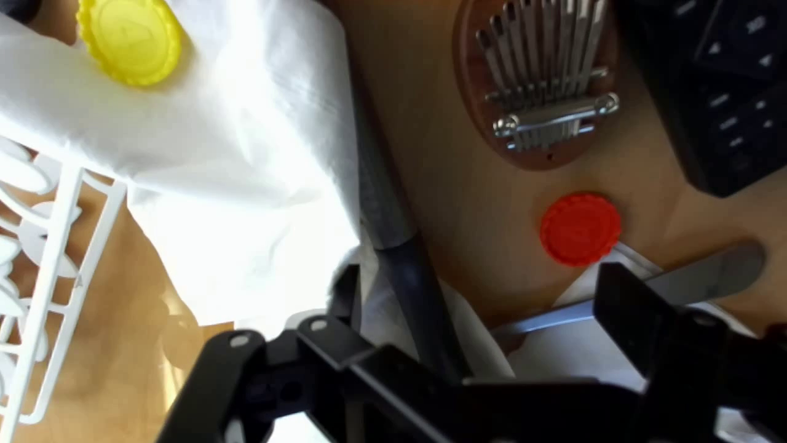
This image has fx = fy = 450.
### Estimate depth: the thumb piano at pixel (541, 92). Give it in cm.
About 14.9 cm.

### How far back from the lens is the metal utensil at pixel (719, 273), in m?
About 0.194 m.

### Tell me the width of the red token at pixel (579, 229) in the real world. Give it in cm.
About 3.2 cm.

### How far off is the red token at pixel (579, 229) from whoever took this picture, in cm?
About 18.5 cm.

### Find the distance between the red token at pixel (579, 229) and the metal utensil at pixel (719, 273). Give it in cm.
About 6.7 cm.

